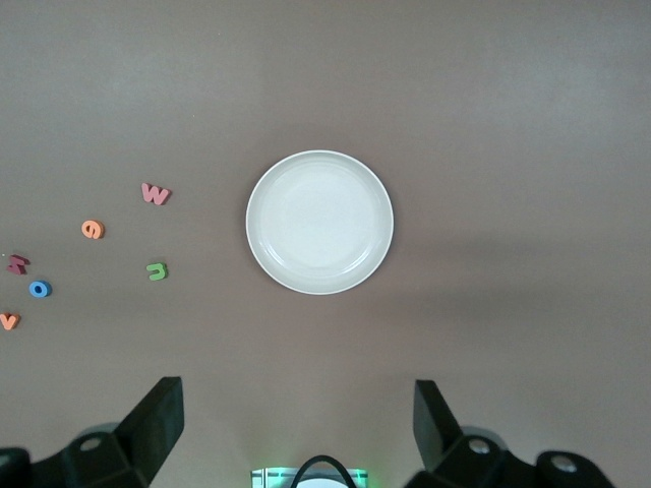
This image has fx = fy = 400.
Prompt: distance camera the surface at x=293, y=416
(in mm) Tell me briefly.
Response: Along the camera's viewing axis, the surface at x=293, y=416 is 632 millimetres out.

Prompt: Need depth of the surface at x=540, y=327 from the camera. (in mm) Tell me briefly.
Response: The z-distance from the camera to the surface at x=540, y=327 is 596 millimetres.

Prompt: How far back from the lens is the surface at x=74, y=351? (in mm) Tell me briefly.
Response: The surface at x=74, y=351 lies at roughly 598 millimetres from the camera.

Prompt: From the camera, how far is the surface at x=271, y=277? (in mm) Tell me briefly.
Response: The surface at x=271, y=277 has a depth from the camera of 573 millimetres.

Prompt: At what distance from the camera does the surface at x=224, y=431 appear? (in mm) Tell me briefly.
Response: The distance from the camera to the surface at x=224, y=431 is 638 millimetres.

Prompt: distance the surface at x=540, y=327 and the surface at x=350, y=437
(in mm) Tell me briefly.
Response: Taking depth into account, the surface at x=540, y=327 and the surface at x=350, y=437 are 348 millimetres apart.

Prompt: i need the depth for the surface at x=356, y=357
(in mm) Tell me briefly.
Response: The surface at x=356, y=357 sits 606 millimetres from the camera.

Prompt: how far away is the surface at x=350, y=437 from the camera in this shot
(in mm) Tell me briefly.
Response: The surface at x=350, y=437 lies at roughly 644 millimetres from the camera.

